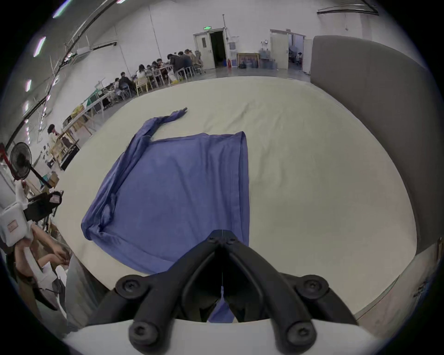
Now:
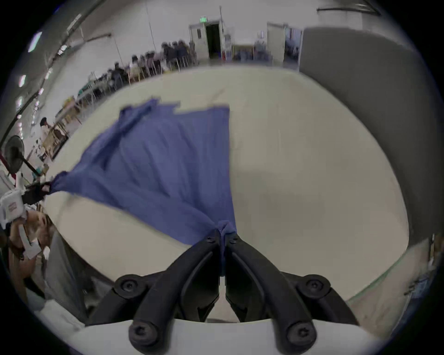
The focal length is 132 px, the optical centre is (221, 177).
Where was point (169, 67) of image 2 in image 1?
[176, 77]
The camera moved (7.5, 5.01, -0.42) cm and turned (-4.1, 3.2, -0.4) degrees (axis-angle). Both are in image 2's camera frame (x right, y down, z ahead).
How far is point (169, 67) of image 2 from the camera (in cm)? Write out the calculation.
Same point in image 1: (176, 77)
Lens distortion: too large to triangulate
Depth: about 327.0 cm
